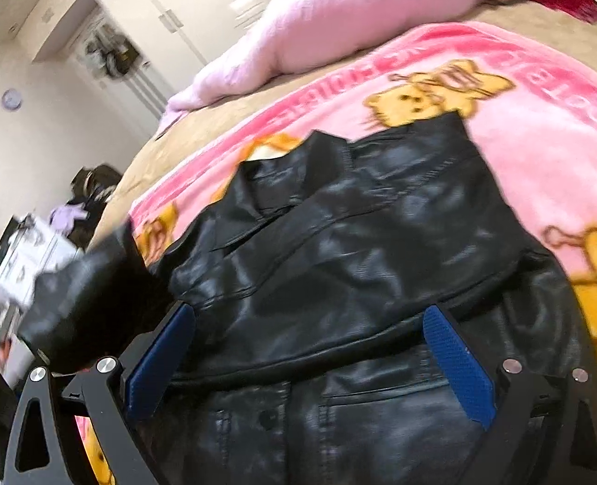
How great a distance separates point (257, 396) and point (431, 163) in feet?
0.820

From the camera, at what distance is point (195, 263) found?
0.367 m

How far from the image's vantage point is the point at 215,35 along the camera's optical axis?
1890 mm

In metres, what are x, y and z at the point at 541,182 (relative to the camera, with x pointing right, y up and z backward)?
(0.217, 0.051, -0.179)

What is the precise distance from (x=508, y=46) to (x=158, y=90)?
3281 millimetres

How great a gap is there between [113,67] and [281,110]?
3030mm

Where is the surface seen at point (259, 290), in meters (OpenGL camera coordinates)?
(-0.037, -0.045, -0.262)

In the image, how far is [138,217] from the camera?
2.185 feet

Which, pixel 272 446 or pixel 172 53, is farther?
pixel 172 53

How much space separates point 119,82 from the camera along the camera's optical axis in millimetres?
2379

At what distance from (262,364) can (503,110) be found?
0.372m

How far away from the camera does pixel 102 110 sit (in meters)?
2.462

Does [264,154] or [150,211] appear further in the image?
[150,211]

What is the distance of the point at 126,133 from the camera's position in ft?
9.133

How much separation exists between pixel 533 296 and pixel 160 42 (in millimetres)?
2810

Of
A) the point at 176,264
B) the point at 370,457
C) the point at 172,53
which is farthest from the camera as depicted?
the point at 172,53

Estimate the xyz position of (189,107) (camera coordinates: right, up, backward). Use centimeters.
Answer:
(-57.8, 69.4, -127.5)

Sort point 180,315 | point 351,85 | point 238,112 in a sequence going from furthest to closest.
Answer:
point 238,112 → point 351,85 → point 180,315

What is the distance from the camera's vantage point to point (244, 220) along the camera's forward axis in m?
0.341

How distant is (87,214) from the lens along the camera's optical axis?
1489 millimetres

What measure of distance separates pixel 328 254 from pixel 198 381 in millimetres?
176

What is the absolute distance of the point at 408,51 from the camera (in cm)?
41.6

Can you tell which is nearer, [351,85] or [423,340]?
[423,340]
